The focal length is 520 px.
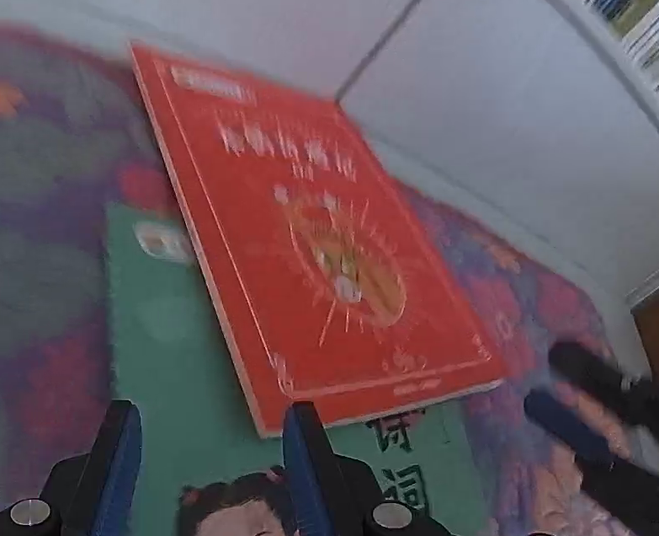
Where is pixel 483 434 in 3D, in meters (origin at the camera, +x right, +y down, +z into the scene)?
(0.083, 0.083, 0.251)

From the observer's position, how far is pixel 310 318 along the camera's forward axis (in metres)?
0.199

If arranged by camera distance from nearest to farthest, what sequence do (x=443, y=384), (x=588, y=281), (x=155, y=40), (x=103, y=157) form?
(x=103, y=157), (x=443, y=384), (x=155, y=40), (x=588, y=281)

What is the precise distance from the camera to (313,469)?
9.0 cm

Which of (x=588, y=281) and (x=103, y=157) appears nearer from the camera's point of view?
(x=103, y=157)

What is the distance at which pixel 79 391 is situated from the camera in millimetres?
137

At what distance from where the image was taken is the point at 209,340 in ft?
0.565

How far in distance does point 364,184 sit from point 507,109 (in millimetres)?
164

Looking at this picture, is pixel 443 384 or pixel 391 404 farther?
pixel 443 384

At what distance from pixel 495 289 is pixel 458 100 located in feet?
0.469

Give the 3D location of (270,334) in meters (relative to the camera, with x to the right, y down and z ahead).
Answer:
(-0.020, 0.023, 0.180)

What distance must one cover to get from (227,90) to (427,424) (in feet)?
0.678

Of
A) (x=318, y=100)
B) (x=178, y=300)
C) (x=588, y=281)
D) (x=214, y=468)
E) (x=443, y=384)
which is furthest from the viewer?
(x=588, y=281)

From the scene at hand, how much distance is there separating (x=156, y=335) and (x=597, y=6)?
0.445 metres

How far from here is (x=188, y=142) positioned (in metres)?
0.223

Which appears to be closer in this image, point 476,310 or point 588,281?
point 476,310

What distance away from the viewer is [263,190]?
0.771 ft

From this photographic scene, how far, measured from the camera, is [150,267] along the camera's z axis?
173mm

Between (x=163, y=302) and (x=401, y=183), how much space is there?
22.6cm

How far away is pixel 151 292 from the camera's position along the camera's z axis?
0.168m

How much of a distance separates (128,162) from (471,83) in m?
0.268

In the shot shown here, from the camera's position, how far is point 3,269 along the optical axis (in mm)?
139

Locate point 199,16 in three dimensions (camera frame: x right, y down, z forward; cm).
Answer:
(-7.5, -16.1, 29.5)
